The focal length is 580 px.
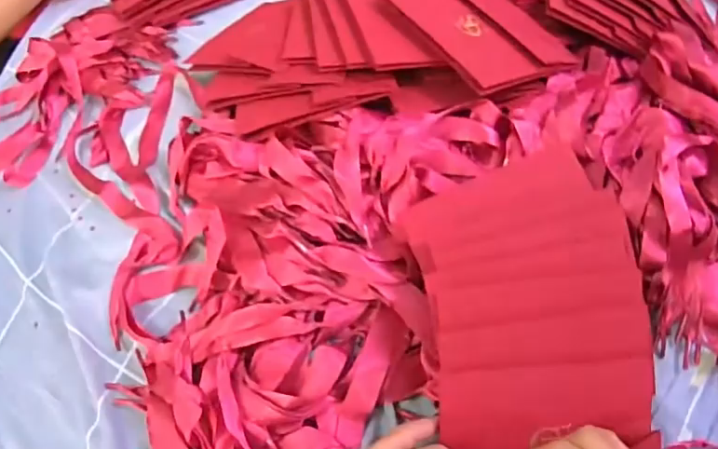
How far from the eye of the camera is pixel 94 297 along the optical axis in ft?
1.50

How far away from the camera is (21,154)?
58.1 cm

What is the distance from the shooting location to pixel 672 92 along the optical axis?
43.4 cm

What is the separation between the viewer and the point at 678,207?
370 mm

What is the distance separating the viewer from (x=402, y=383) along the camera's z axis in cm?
39.3

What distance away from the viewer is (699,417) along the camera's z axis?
366 mm

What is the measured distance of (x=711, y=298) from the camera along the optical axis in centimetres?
40.3

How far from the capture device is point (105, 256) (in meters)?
0.48
